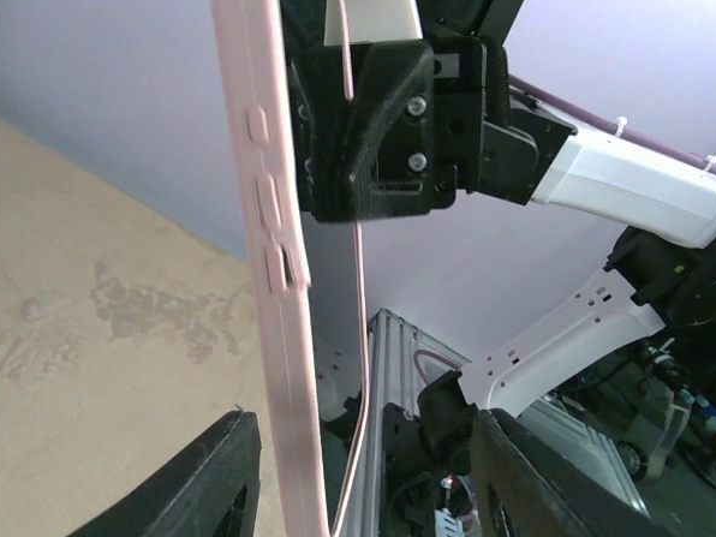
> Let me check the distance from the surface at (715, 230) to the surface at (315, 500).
38.8cm
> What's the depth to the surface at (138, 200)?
74.2cm
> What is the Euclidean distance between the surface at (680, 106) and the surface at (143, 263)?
74.7cm
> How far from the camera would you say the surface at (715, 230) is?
36.1cm
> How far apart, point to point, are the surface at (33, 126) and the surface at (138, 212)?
22.9cm
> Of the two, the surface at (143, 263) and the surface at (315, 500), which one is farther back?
the surface at (143, 263)
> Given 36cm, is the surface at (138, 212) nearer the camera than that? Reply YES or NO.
NO
